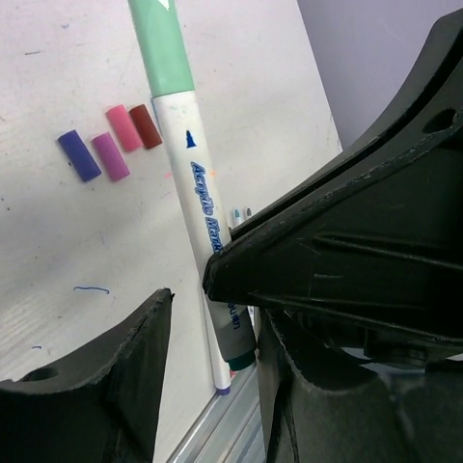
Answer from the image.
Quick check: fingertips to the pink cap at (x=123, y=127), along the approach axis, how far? 5.6 in
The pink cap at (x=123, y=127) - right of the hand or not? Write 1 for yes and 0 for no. 0
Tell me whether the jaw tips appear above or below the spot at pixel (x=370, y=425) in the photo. above
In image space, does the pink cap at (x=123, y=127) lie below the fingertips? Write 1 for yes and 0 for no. 0
